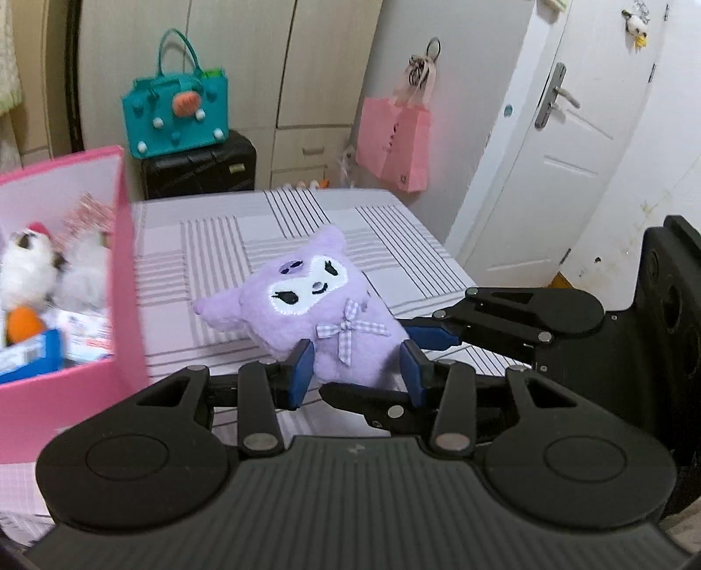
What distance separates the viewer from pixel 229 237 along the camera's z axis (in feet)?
1.200

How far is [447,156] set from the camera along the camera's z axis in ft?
2.880

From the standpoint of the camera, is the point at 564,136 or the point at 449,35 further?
the point at 564,136

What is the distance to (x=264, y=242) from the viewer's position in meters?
0.374

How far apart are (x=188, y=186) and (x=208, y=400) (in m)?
0.889

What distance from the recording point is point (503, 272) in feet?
4.119

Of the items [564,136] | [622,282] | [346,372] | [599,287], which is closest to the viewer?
[346,372]

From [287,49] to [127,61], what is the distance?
0.524 metres

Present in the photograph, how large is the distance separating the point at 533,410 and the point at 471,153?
867 mm

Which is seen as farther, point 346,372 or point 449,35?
point 449,35

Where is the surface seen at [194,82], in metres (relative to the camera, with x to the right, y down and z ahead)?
(-0.399, -0.474, 0.651)

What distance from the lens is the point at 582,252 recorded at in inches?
54.39

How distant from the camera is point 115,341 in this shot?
0.438 feet

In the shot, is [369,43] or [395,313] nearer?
[395,313]

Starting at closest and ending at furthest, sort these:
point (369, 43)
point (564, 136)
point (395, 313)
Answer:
point (395, 313) → point (564, 136) → point (369, 43)

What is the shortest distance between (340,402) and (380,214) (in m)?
0.370

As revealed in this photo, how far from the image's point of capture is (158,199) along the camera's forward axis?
779mm

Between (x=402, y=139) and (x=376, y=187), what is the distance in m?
0.262

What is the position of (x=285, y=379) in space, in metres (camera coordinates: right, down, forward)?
(-0.022, 0.035, 0.102)

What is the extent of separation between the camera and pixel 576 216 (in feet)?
4.008

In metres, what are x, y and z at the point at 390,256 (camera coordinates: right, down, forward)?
(0.046, -0.018, 0.407)

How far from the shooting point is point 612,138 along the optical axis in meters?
0.942

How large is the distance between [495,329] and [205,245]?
31.5 centimetres
